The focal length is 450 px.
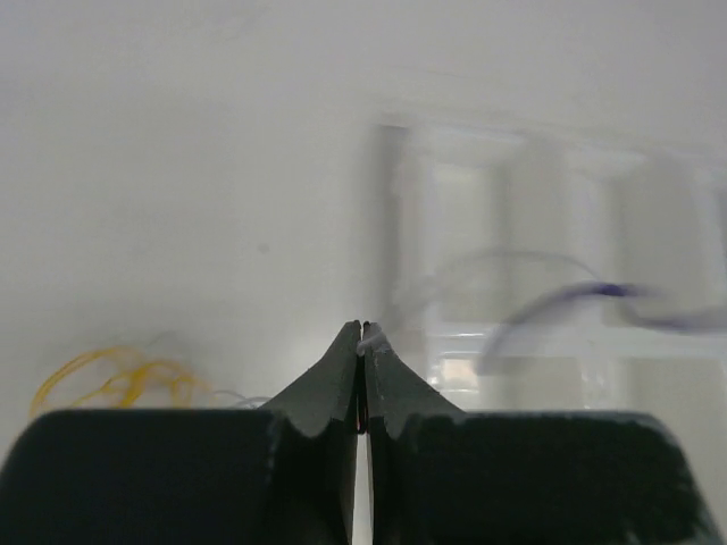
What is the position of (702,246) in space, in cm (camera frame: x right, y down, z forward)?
(25.8, -2.5, 33.9)

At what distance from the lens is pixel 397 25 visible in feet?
1.293

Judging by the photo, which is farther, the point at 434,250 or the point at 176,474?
the point at 434,250

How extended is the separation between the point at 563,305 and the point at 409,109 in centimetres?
20.6

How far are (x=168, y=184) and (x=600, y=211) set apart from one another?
14.59 inches

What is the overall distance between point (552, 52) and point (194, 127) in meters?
0.344

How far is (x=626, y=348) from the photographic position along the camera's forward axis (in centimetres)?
30.3

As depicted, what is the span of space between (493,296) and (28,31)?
40.2 centimetres

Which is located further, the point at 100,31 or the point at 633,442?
the point at 100,31

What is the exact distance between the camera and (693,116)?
1.516ft

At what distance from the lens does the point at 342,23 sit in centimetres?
38.1

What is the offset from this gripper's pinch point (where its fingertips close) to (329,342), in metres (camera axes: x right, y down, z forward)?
(-0.026, 0.030, 0.184)

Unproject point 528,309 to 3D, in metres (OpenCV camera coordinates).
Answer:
(0.130, 0.024, 0.357)

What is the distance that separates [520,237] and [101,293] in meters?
0.319

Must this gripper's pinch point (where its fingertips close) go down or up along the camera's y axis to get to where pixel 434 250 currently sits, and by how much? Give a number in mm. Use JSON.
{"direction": "up", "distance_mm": 36}

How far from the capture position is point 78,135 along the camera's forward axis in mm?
315

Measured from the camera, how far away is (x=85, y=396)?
0.289 m

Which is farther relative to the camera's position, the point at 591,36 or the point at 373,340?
the point at 591,36

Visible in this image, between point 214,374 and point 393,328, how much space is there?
0.135m

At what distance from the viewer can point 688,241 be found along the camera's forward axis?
35.0cm

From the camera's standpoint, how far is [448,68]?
39.9cm

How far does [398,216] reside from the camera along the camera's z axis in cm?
36.3

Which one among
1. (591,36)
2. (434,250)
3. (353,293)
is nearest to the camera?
(434,250)

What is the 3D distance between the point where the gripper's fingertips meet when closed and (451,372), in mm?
138

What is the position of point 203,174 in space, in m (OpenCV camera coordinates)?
(-0.121, -0.079, 0.331)

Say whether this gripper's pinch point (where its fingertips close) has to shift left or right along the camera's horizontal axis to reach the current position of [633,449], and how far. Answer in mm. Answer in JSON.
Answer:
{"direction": "right", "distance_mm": 21}

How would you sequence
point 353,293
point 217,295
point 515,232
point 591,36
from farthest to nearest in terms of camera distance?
point 591,36 > point 515,232 > point 353,293 > point 217,295
